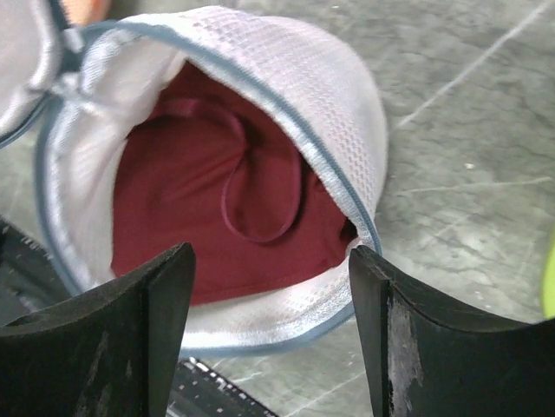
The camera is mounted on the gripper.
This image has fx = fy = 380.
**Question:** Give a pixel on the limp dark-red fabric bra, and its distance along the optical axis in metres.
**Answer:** (190, 218), 0.215 m

